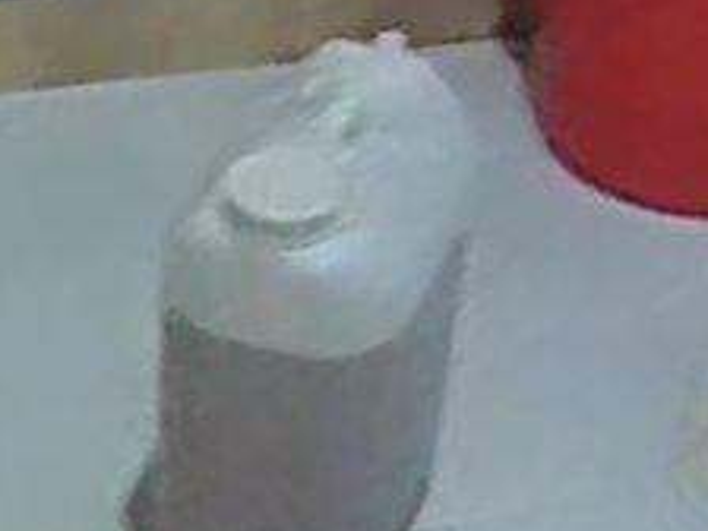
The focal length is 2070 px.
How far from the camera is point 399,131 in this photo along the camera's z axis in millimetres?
1767

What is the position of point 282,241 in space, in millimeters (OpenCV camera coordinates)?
(-55, -18, 1604)

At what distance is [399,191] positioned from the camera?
1.779 meters

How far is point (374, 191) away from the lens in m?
1.738

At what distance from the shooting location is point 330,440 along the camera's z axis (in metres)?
1.764

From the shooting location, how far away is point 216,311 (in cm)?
168.7

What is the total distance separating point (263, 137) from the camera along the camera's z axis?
5.473 feet

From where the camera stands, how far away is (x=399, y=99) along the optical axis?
1759 mm

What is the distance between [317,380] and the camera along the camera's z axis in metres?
1.719

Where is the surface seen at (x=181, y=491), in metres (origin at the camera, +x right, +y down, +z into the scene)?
(-0.152, 0.200, 1.819)

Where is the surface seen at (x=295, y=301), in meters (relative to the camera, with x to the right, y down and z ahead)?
(-0.047, 0.029, 1.668)

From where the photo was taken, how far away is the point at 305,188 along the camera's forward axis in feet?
5.308
